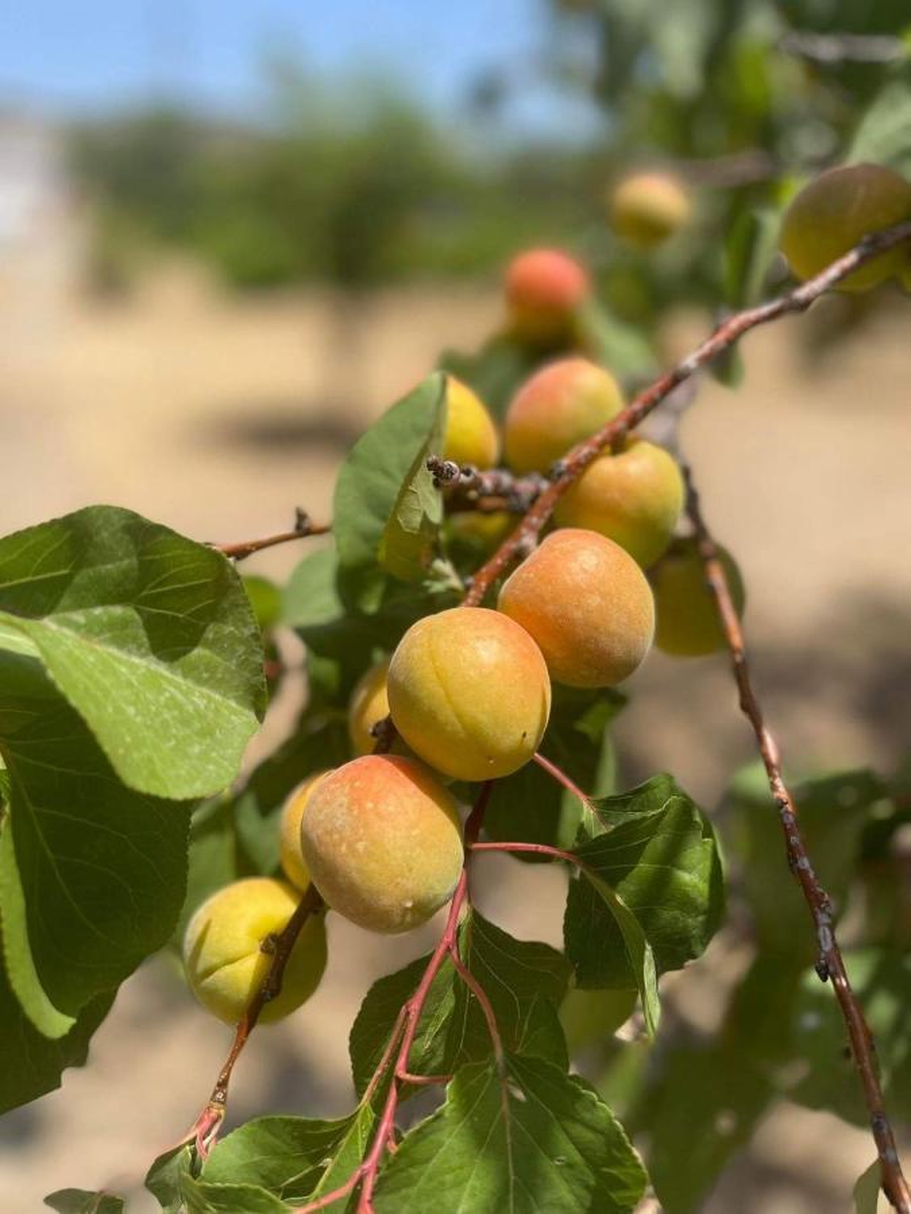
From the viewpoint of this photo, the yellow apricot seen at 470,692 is 38 centimetres away.
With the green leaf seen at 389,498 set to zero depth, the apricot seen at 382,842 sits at -9 centimetres.
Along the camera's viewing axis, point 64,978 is 40 centimetres out.
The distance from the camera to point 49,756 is 41 centimetres.
